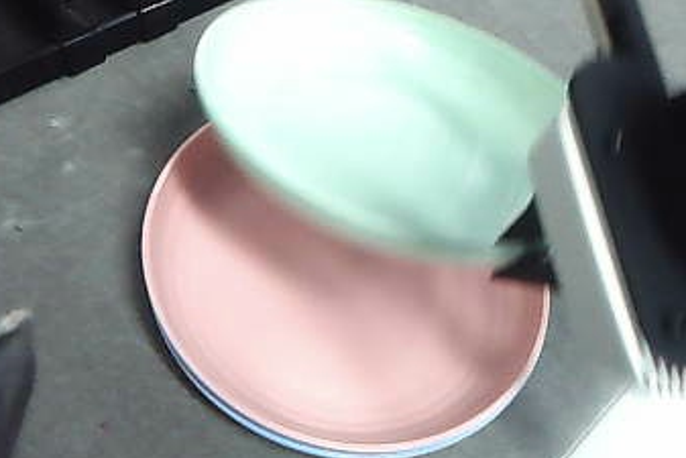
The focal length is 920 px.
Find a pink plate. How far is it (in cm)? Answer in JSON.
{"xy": [349, 347], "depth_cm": 44.8}
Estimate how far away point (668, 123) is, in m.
0.27
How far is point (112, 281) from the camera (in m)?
0.45
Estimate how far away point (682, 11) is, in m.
0.70
